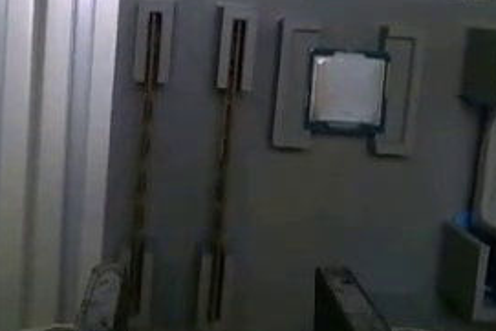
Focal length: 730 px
gripper opening for the square silver processor chip (cm) ... 3.3
the square silver processor chip depth from viewpoint (cm) ... 31.9
